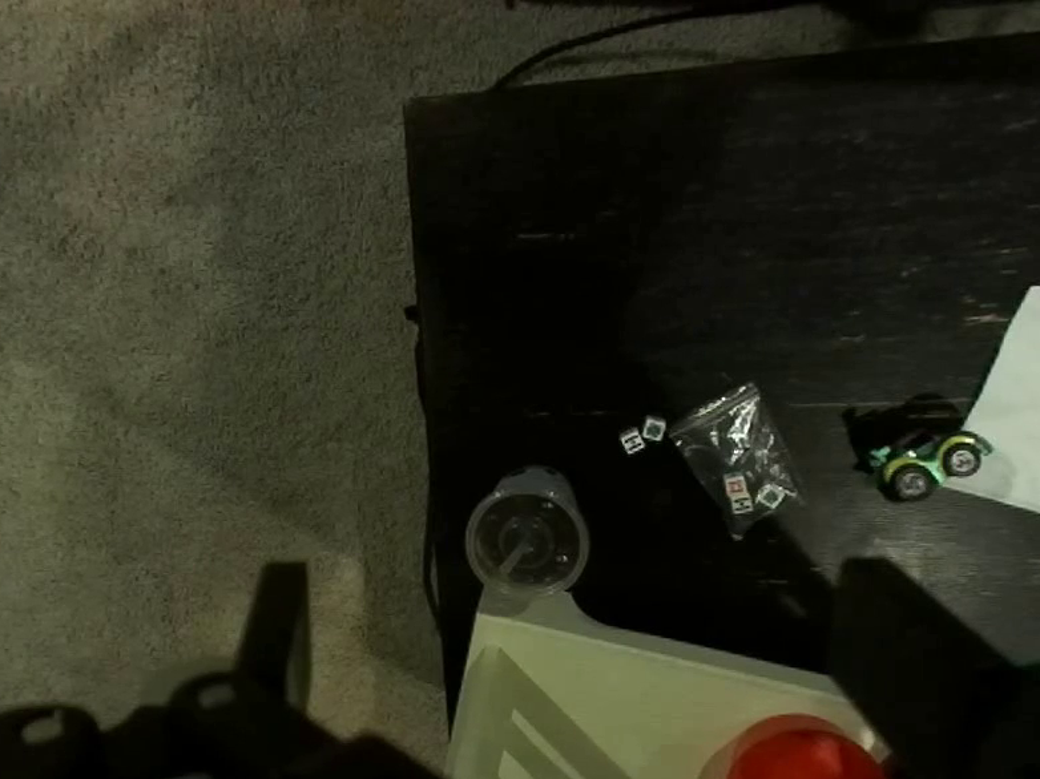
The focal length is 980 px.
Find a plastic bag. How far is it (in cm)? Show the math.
Location: (730, 443)
Opposite edges: (708, 403), (776, 510)
Size in the image = sqrt((776 - 708)^2 + (510 - 403)^2) = 127 px
Physical size ≈ 10.7 cm
Depth = focal length * physical size / size in the image = 980 * 10.7 / 127 = 82.6 cm
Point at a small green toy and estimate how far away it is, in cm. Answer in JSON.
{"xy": [912, 463], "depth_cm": 74.0}
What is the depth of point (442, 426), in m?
0.868
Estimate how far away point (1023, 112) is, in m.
0.714
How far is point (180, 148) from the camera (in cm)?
128.3
